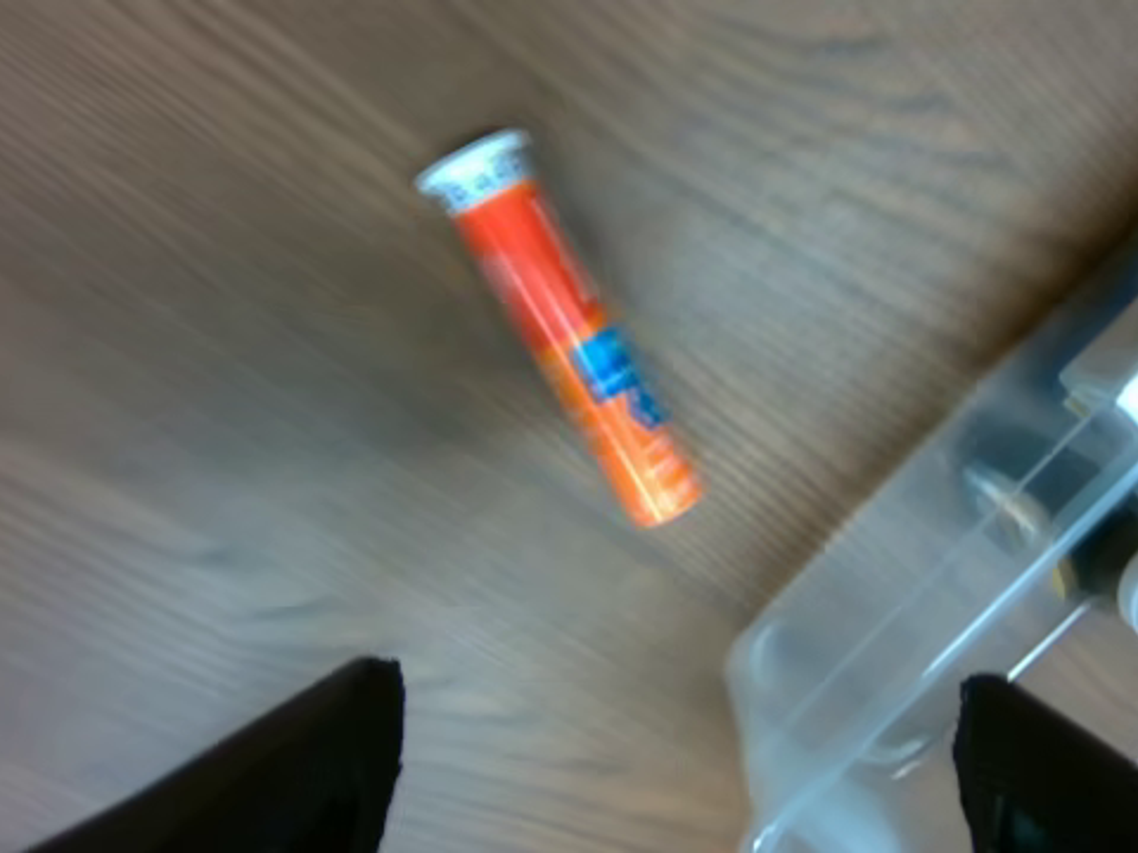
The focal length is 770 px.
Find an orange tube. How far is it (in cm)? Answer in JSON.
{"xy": [480, 181], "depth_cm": 23.6}
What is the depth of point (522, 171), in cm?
24.2
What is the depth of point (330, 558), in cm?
29.1
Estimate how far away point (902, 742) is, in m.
0.35
